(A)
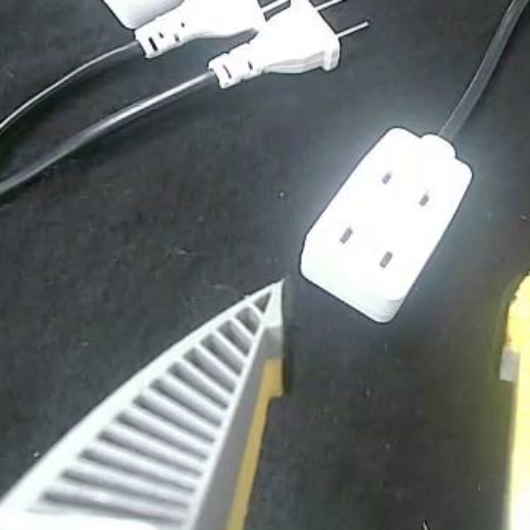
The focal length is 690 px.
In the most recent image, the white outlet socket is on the right.
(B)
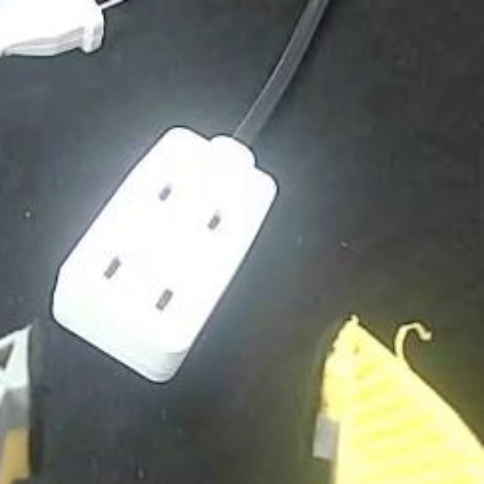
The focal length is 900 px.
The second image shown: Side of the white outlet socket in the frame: left.
